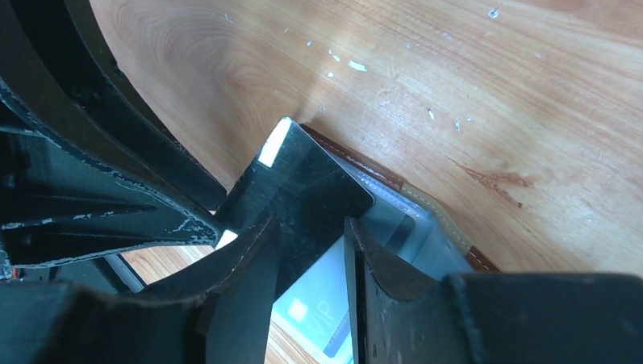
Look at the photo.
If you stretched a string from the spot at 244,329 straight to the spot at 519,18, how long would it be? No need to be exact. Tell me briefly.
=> From the spot at 244,329 to the spot at 519,18 it is 5 in.
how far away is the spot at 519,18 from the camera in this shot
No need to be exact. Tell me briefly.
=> From the lens, the spot at 519,18 is about 5 in away.
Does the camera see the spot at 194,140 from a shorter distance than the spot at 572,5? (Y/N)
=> N
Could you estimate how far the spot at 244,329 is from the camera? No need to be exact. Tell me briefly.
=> The spot at 244,329 sits 3 in from the camera.
